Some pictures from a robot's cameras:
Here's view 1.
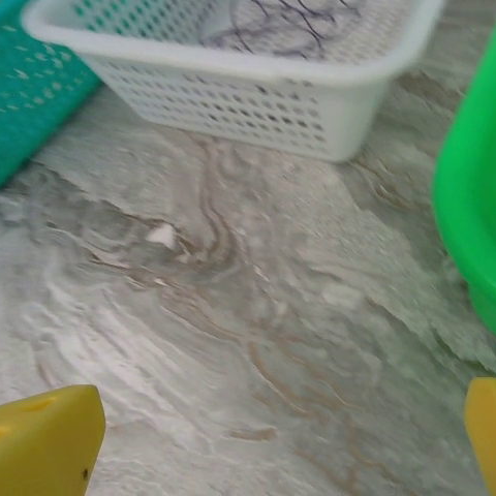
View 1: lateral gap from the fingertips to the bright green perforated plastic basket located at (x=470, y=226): 6.9 cm right
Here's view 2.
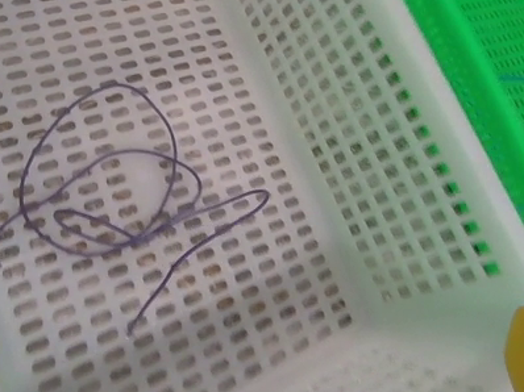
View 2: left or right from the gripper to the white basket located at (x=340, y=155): right
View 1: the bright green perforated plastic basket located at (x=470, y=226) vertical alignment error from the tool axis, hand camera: 1.7 cm up
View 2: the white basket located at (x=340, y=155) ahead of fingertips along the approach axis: 20.2 cm
